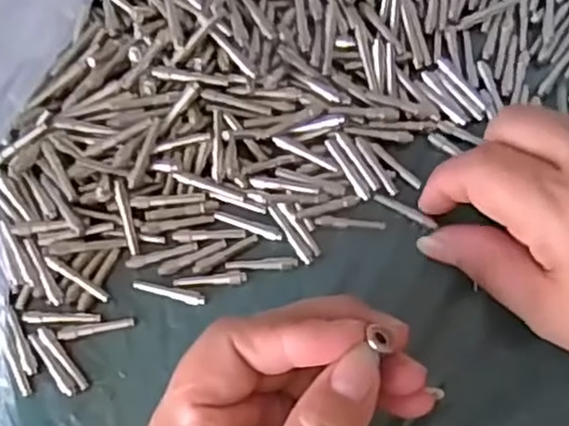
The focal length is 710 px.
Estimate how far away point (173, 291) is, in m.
0.283
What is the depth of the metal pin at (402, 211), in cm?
29.6
